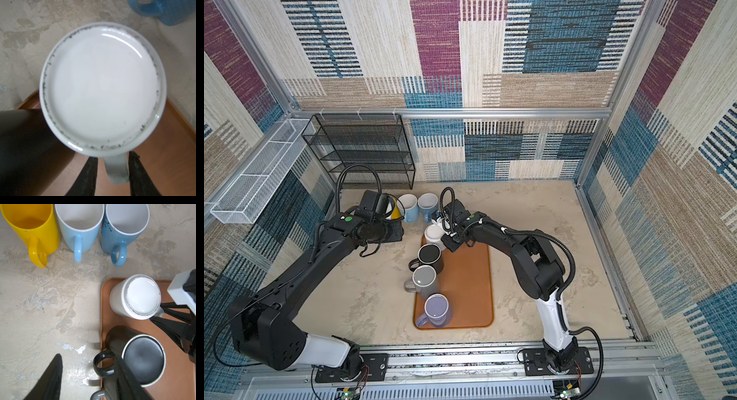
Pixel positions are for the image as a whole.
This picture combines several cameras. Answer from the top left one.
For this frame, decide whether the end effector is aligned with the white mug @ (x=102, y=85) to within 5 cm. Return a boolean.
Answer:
False
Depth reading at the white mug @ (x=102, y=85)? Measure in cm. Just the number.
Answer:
6.8
